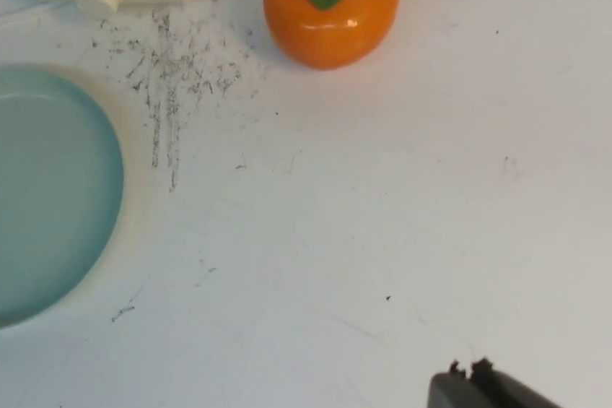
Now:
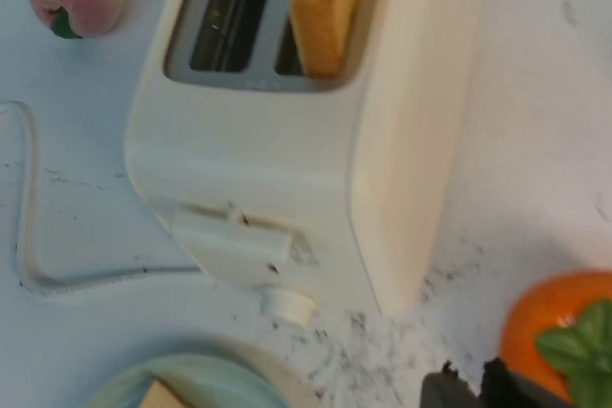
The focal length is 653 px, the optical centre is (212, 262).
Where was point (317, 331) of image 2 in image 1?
[130, 41]
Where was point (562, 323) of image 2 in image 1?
out of view
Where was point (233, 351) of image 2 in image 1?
[59, 71]
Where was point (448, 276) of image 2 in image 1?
out of view
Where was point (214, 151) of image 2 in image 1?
out of view
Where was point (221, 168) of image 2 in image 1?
out of view
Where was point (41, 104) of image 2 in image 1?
out of view
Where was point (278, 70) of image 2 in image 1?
out of view
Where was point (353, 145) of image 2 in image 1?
out of view
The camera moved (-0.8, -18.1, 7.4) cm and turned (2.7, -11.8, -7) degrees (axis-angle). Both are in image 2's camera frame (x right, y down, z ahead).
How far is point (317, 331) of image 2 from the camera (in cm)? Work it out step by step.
In image 1: (130, 41)
Lens distortion: small
Without the rotation = (130, 41) rotated by (-2.7, 11.8, 7) degrees = (290, 75)
Parallax in y = 75 - 331 = -256 px
Pixels from centre = 75 - 262 = -187 px
Depth = (focal length * move down - pixels from centre * move ahead) / parallax = (653 * (-18.1) - (-187) * 7.4) / (-256) = (-11819.3 - (-1383.8)) / (-256) = -10435.5 / (-256) = 40.8 cm
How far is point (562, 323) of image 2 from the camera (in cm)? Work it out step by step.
In image 1: out of view, so can't triangulate
Estimated depth: about 30.7 cm
